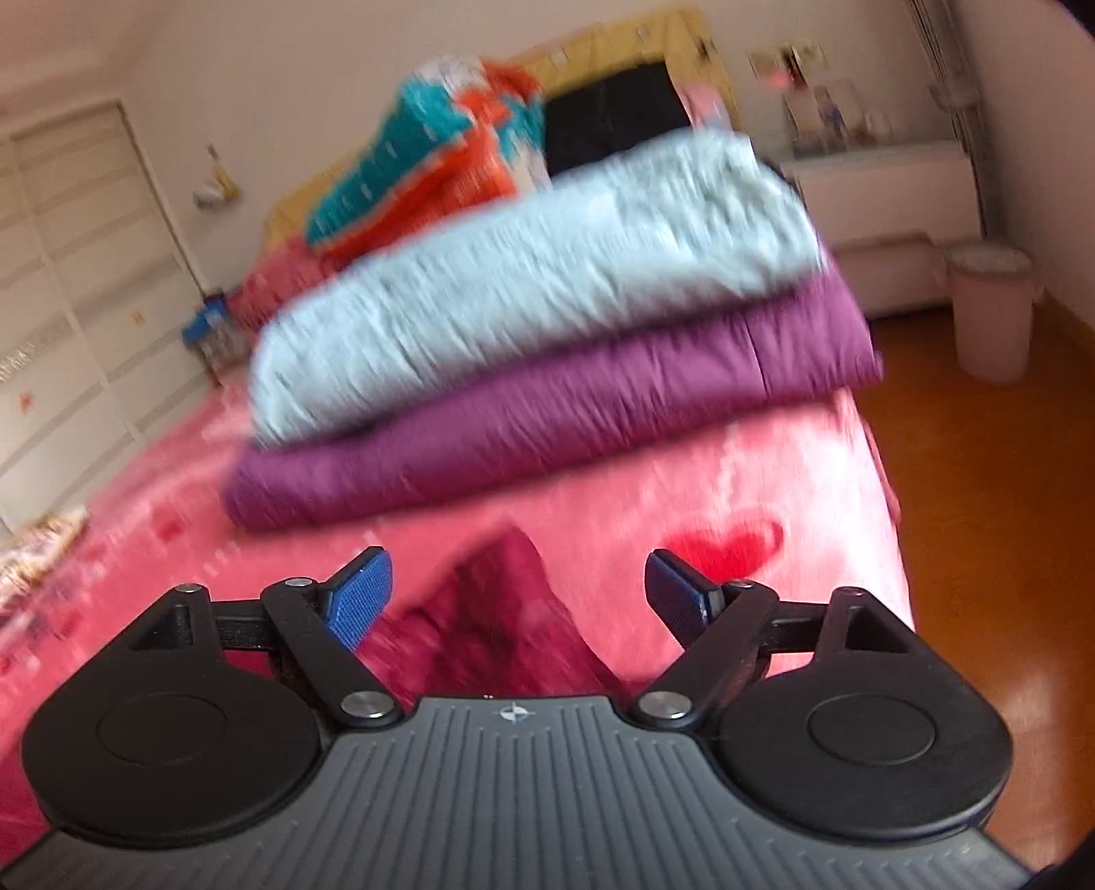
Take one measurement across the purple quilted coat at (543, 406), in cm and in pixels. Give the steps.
Real span ≈ 6.7 cm
Endpoints: (528, 361), (563, 467)
Span in the image = sqrt((563 - 528)^2 + (467 - 361)^2) = 112 px
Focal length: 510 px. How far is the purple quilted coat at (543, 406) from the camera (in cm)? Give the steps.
Depth = focal length * real span / span in the image = 510 * 6.7 / 112 = 30.5 cm
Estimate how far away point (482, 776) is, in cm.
4.7
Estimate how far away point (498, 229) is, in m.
0.328
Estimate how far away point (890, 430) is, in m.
0.823
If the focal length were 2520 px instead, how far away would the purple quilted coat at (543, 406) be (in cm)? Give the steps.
Depth = focal length * real span / span in the image = 2520 * 6.7 / 112 = 150.8 cm
